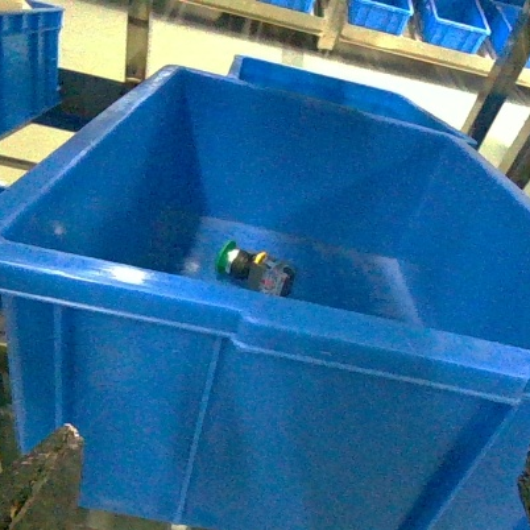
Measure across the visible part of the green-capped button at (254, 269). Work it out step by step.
Physical span ≈ 8.1 cm
Edges: (218, 257), (292, 282)
Span in the image = √((292 − 218)² + (282 − 257)²) = 78 px
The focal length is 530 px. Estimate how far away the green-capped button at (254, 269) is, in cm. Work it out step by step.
Distance = focal length × physical span / span in the image = 530 × 8.1 / 78 = 55.0 cm
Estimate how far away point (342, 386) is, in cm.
23.4
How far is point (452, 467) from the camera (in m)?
0.261
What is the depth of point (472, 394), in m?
0.221
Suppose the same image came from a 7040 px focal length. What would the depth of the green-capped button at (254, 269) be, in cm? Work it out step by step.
Distance = focal length × physical span / span in the image = 7040 × 8.1 / 78 = 731.1 cm
